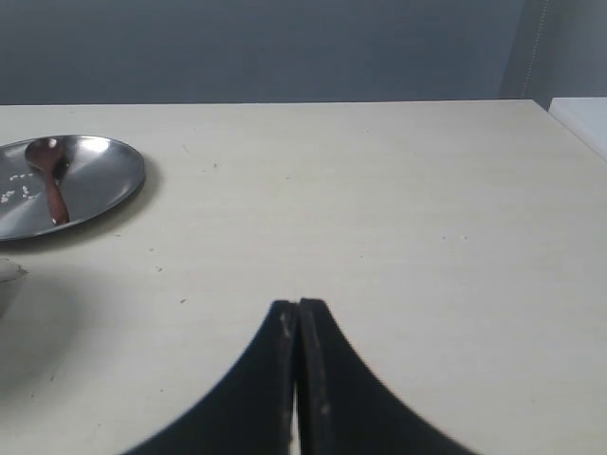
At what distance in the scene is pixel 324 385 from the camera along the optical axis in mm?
78

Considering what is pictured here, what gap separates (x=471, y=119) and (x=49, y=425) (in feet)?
1.844

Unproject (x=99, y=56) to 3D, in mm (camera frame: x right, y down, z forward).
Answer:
(-369, -276, 858)

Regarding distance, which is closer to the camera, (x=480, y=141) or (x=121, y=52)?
(x=480, y=141)

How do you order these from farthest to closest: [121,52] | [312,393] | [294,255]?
[121,52]
[294,255]
[312,393]

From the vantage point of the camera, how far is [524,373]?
0.305 meters

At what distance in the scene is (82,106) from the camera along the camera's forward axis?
25.58 inches

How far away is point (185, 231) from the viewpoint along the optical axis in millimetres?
424

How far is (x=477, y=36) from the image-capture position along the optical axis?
90.5 cm

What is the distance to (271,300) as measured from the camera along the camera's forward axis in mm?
355

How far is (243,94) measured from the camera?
92.8 cm

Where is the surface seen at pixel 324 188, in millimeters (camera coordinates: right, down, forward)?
(24, -21, 484)

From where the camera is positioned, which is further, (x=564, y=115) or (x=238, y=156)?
(x=564, y=115)

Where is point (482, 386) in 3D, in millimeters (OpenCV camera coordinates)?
(113, 112, 297)

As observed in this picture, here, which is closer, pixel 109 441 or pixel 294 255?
pixel 109 441

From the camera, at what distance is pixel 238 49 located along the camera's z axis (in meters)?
0.876

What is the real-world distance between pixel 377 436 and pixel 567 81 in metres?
1.099

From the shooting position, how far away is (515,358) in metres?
0.314

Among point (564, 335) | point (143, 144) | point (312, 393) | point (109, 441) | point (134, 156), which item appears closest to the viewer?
point (312, 393)

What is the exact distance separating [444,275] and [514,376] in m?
0.096

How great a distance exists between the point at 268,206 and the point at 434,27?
2.019 ft

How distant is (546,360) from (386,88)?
2.374 feet

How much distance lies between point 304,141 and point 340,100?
1.374 ft
